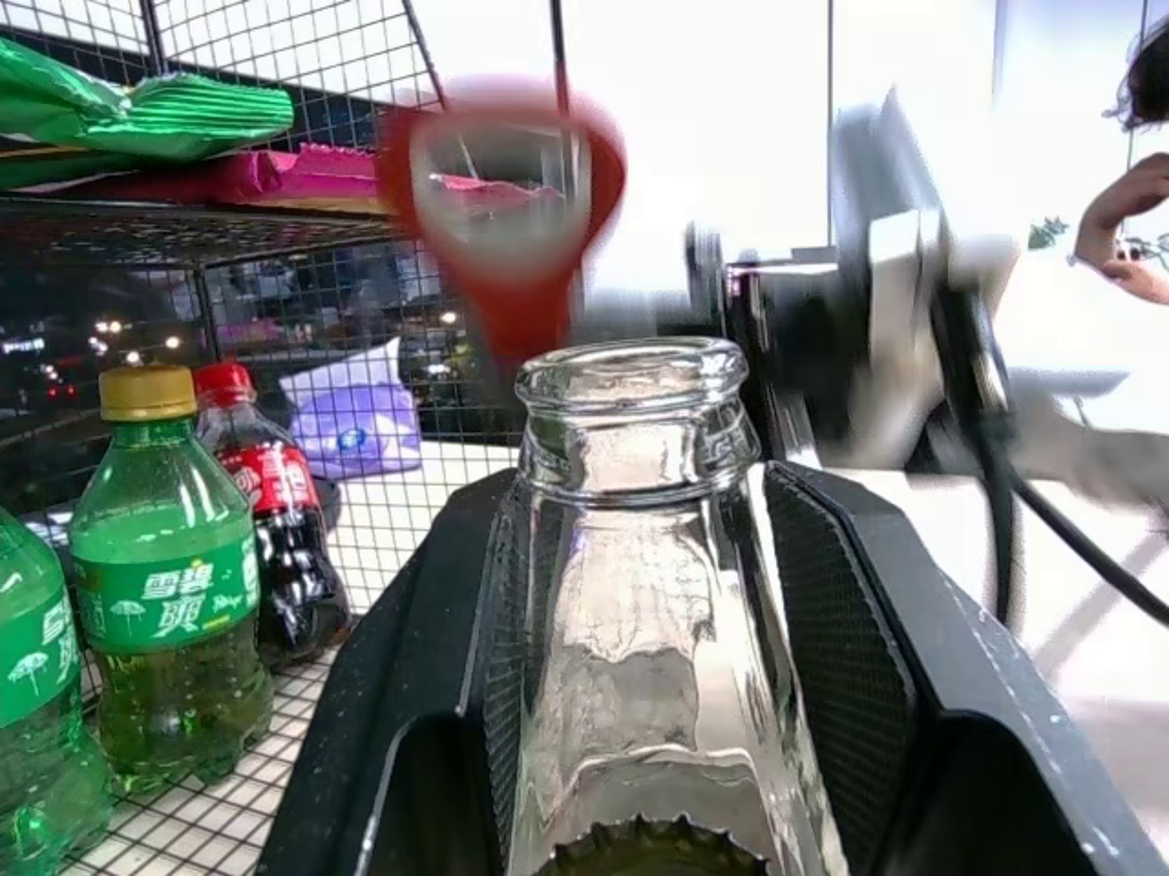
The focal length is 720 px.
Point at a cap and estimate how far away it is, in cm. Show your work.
Position in the image: (152, 391)
Edge pixels: (145, 367), (149, 420)
Span in pixels = √((149 - 145)² + (420 - 367)²) = 53 px
Actual span ≈ 1.9 cm
Depth = focal length · actual span / span in pixels = 720 · 1.9 / 53 = 25.8 cm
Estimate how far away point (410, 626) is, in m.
0.068
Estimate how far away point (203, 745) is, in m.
0.277
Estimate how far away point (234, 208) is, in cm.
18.4
